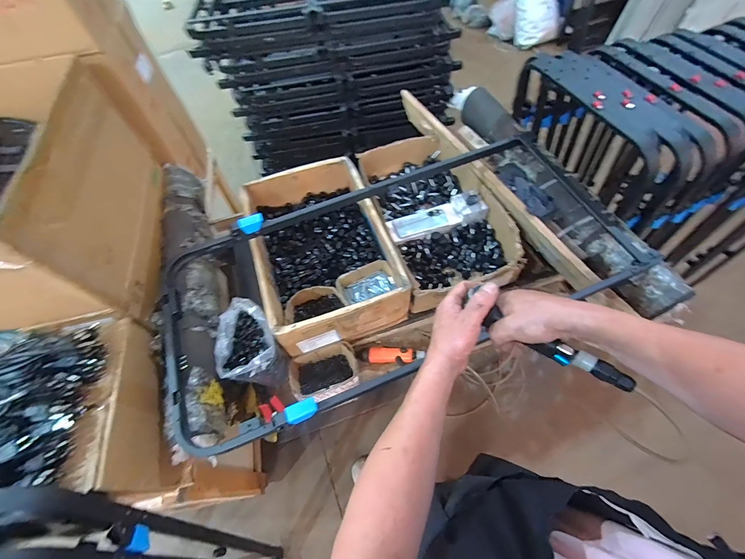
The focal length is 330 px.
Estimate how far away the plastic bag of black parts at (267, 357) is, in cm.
82.2
